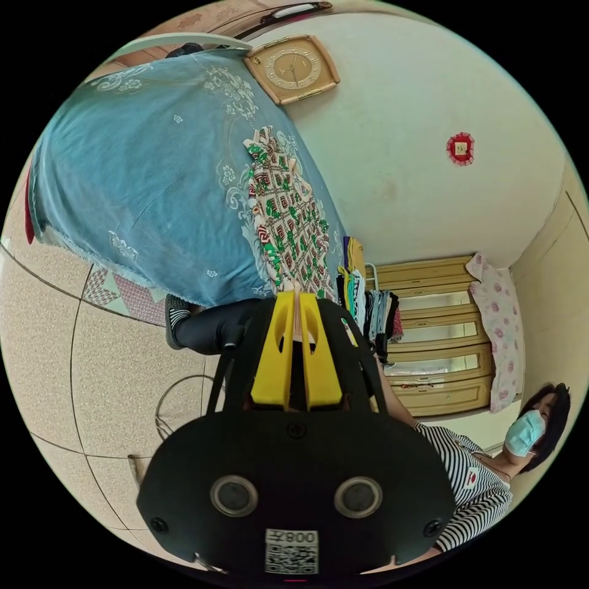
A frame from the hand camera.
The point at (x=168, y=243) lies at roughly 0.24 metres from the camera.
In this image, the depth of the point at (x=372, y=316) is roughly 1.29 metres.
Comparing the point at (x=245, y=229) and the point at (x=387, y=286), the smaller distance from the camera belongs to the point at (x=245, y=229).
